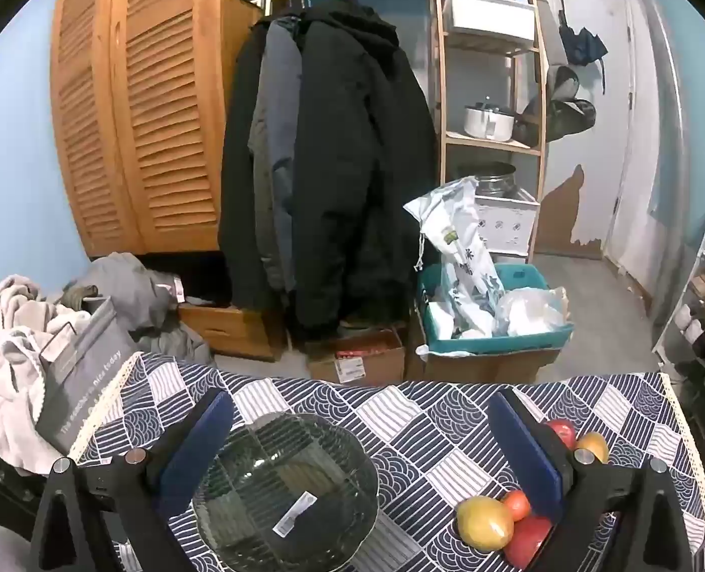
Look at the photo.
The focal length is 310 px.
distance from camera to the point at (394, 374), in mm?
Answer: 852
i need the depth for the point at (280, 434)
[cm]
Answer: 41.8
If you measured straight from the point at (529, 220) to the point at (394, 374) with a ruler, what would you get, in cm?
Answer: 58.6
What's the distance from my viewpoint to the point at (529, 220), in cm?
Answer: 75.0
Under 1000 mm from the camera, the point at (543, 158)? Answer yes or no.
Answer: Yes.
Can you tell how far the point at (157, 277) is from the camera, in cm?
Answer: 89.8
